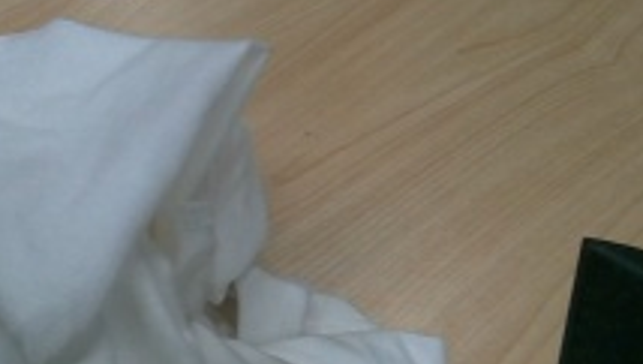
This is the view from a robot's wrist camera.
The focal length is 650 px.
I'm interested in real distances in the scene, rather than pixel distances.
**From the point at <292, 209>, how far is the point at <304, 115>? No need to be exact.**
approx 5 cm

**How far apart, point to point, are the point at <124, 305> and the point at <377, 203>? No need to be exact.**
I'd say 16 cm.

**The point at <124, 305> is how far from the camera? No need to be exact.**
11 cm, roughly.

**Estimate the extra distance from the camera to the point at <304, 115> compared with the point at <16, 46>. No need to be exact.**
Looks like 12 cm.

**distance camera the point at <292, 209>
No need to be exact.**
About 25 cm from the camera.

**Estimate the camera's range to the point at <377, 203>. No need to be exact.**
Roughly 26 cm.

